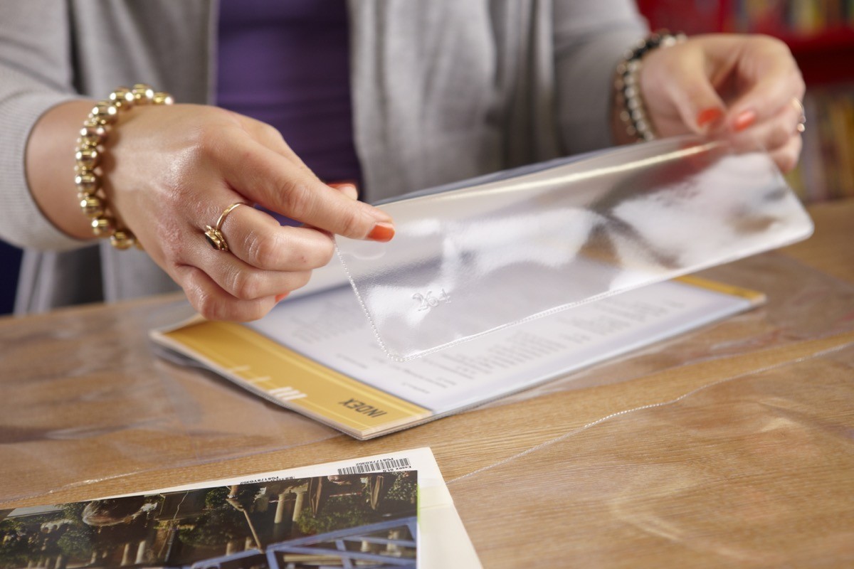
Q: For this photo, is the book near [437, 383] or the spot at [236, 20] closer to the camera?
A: The book near [437, 383]
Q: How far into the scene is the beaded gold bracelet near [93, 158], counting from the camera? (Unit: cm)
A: 52 centimetres
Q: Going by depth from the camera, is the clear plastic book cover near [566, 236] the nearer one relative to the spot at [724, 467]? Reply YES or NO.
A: NO
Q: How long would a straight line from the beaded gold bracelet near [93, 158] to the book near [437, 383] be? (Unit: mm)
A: 189 millimetres
